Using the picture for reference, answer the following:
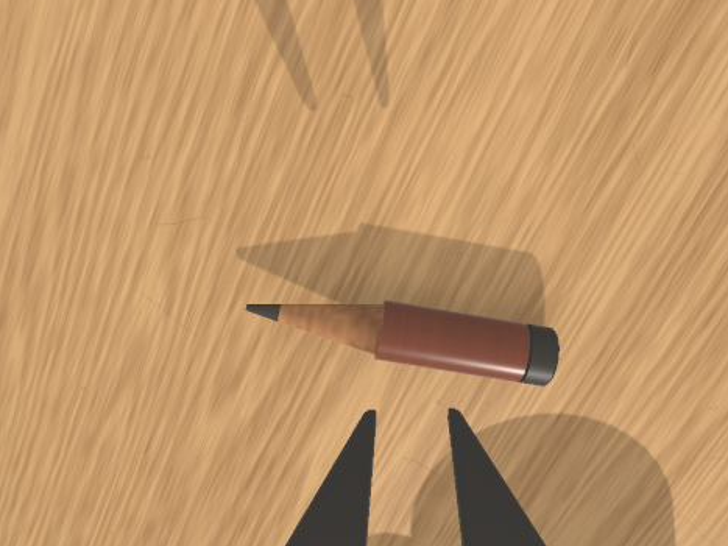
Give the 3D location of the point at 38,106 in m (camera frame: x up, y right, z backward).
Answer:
(0.046, -0.089, -0.173)

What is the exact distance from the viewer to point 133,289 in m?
0.188

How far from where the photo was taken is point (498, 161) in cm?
17.0

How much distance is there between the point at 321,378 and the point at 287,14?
0.107m

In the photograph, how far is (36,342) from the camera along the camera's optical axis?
0.195 metres

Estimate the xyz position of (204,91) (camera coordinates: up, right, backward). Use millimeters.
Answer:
(50, -43, -169)

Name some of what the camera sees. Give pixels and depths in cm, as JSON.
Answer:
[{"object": "marker", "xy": [431, 337], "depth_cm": 16.9}]

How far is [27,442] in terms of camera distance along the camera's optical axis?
0.677ft

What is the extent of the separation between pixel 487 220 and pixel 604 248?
0.121ft

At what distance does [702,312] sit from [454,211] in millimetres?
85

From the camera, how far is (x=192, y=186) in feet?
0.581

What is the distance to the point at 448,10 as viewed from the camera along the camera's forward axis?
0.159 metres

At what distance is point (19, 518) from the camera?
216 mm

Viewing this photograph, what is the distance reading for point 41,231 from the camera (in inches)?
7.23

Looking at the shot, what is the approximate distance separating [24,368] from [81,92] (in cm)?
8.9
